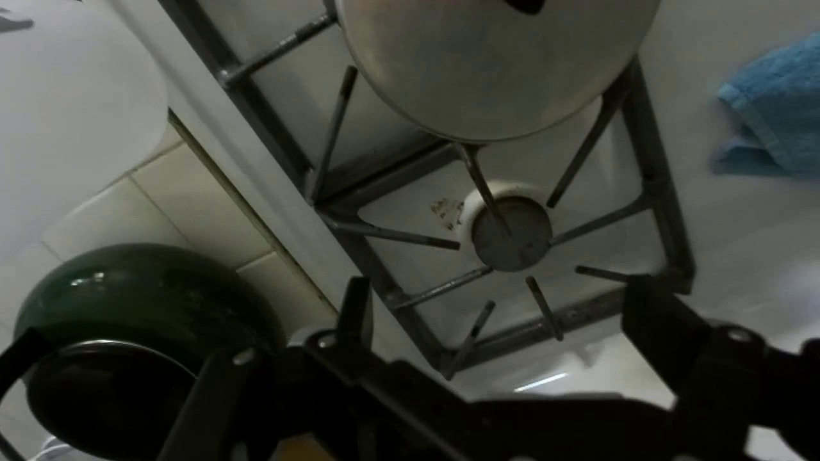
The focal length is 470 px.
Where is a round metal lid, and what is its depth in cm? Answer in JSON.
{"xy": [488, 71], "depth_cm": 22.9}
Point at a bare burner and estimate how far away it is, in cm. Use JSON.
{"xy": [510, 253], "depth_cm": 39.7}
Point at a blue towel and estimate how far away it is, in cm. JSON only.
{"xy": [770, 93], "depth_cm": 31.9}
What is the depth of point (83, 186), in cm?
37.6
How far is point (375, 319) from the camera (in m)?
0.45
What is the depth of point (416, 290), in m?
0.44
